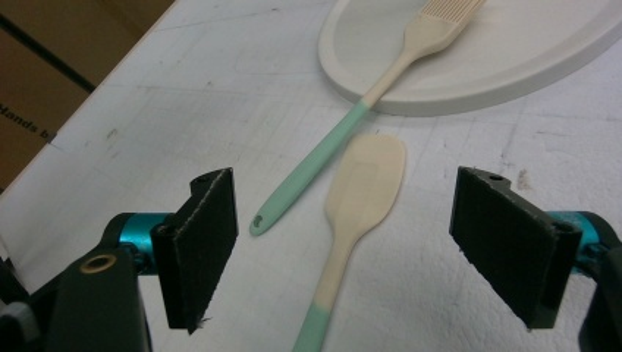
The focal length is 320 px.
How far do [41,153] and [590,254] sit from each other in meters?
0.634

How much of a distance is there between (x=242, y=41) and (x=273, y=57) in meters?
0.079

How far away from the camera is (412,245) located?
0.150 metres

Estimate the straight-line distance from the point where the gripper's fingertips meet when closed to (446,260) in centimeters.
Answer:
6.5

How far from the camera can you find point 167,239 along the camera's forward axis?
0.209ft

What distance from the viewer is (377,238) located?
6.31 inches

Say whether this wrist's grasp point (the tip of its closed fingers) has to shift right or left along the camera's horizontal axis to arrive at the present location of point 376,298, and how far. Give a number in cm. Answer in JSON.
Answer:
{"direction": "right", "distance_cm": 2.1}

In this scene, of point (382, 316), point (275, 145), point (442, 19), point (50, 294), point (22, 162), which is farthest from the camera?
point (22, 162)

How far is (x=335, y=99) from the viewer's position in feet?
0.769

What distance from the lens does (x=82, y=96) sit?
1.680 m

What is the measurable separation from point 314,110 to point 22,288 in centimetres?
31.8

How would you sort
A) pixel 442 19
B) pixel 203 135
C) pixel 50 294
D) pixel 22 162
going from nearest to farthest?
pixel 50 294 → pixel 442 19 → pixel 203 135 → pixel 22 162

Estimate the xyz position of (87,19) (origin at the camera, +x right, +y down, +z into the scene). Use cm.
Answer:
(-112.9, -78.6, 159.7)

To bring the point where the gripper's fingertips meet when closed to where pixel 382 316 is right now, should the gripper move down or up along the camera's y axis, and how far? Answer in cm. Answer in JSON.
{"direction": "down", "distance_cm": 5.5}

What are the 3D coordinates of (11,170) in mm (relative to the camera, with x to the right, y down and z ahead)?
(-1465, -22, 1547)

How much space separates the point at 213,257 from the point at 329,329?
3.52 inches

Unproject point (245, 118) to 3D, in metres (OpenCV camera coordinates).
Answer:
(-0.056, -0.050, 0.276)

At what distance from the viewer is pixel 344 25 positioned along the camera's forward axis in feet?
0.864

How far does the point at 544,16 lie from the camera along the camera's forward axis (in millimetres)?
172

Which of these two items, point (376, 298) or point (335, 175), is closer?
point (376, 298)

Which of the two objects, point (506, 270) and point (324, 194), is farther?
point (324, 194)

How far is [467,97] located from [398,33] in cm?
8.3

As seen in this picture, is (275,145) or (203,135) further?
(203,135)

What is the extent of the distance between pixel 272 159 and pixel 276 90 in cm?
7.8

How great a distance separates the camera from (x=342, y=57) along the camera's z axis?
238 mm

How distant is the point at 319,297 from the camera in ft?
0.511

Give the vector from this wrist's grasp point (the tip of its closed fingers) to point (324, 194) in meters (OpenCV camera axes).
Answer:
(0.000, 0.005, 0.079)
